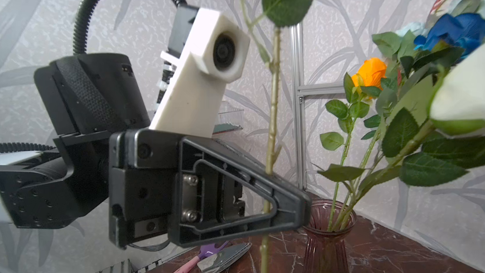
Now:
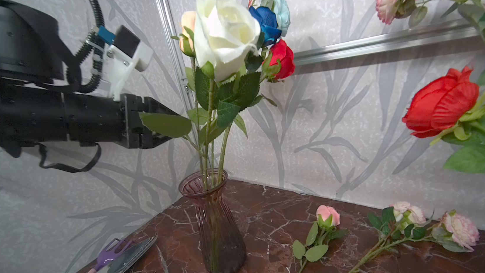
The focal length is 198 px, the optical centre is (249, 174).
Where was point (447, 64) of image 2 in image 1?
out of view
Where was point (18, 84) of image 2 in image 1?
moved
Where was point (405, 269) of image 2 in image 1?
out of view
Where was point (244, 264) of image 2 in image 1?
out of view
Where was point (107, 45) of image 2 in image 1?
moved
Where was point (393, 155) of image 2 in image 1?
out of view
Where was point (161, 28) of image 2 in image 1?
[290, 42]
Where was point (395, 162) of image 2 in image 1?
out of view
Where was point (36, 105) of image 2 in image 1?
moved
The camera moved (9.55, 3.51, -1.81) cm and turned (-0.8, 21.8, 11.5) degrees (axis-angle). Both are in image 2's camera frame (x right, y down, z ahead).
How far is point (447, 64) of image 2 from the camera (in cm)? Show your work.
Same point in image 1: out of view, so can't triangulate
Depth by eye: about 39.3 cm
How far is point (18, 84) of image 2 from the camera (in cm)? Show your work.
Same point in image 1: it moved, so can't triangulate
Depth by eye: about 21.2 cm
